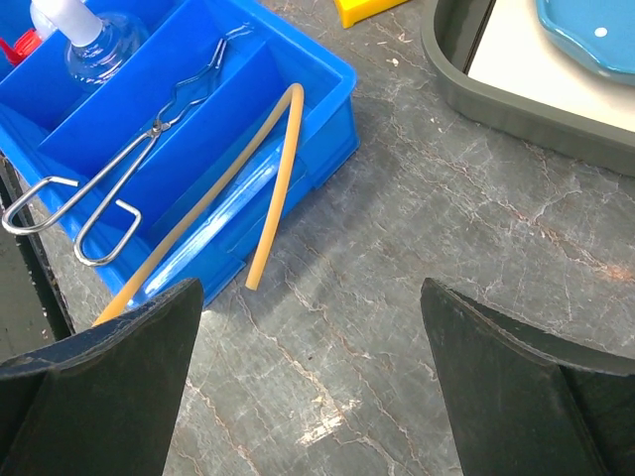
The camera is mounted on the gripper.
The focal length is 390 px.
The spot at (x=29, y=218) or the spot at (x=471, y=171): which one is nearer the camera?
the spot at (x=471, y=171)
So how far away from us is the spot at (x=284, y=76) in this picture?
0.309 m
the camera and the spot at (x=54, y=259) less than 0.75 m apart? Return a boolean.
true
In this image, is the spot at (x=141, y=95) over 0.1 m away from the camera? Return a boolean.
true
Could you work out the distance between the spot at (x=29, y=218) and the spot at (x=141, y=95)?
0.169 m
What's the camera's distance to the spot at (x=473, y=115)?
0.286 m
